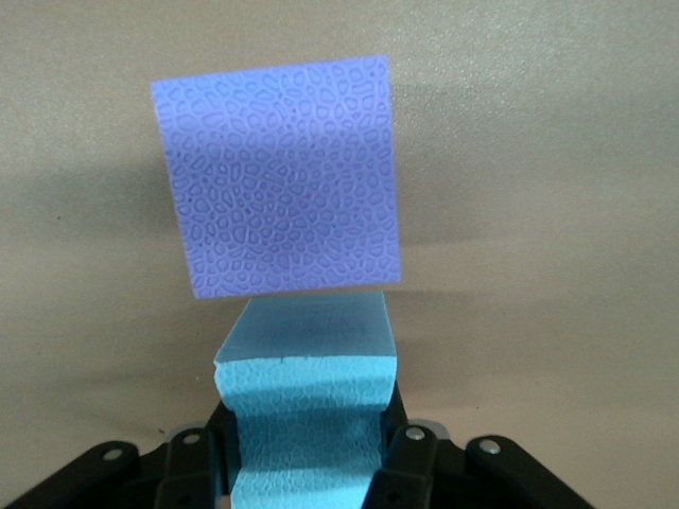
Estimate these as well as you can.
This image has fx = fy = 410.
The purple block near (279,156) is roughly 6.0 cm across.
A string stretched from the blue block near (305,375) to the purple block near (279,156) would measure 6.9 cm.
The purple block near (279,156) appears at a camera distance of 10.7 cm.
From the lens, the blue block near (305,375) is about 13.1 cm away.
